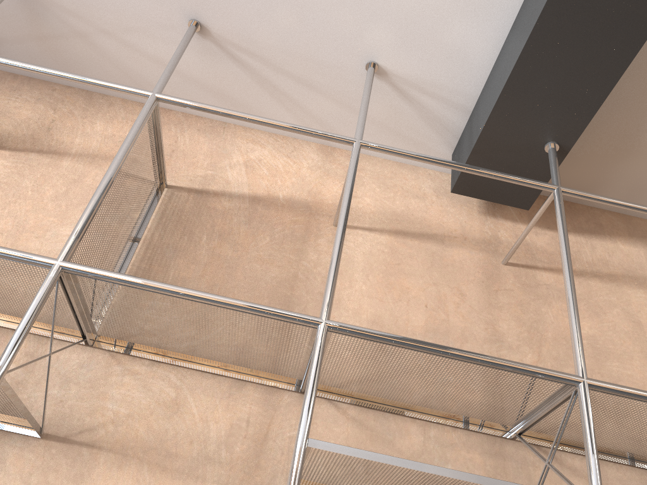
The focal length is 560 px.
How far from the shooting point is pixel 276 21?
1.68 m

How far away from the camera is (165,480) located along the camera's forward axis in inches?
50.7

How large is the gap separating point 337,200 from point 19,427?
111 centimetres

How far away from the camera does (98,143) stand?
1.87 metres

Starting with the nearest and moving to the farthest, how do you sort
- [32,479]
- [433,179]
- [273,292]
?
[32,479] → [273,292] → [433,179]

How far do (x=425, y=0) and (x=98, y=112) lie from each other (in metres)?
1.16

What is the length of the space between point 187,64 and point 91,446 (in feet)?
3.94

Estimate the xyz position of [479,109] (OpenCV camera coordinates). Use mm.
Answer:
(481, -407, 1729)

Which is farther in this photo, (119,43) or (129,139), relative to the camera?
(119,43)

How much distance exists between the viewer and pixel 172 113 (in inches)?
79.2

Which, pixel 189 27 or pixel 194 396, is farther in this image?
pixel 189 27

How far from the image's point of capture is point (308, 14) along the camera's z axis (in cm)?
165

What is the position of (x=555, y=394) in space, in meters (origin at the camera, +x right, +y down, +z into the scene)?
(0.52, 0.35, 1.27)

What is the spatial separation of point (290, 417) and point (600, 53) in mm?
1200

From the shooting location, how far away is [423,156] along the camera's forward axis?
1.52 m

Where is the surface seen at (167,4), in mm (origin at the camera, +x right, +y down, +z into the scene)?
(-471, -716, 1696)

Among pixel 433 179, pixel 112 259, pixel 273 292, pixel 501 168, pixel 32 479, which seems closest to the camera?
pixel 32 479

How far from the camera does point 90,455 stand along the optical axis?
1.29 meters

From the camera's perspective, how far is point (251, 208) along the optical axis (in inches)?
71.1

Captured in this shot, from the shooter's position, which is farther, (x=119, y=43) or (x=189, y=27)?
(x=119, y=43)

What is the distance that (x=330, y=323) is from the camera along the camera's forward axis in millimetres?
1169

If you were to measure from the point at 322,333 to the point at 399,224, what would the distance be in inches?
31.2

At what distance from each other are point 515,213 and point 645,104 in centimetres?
52
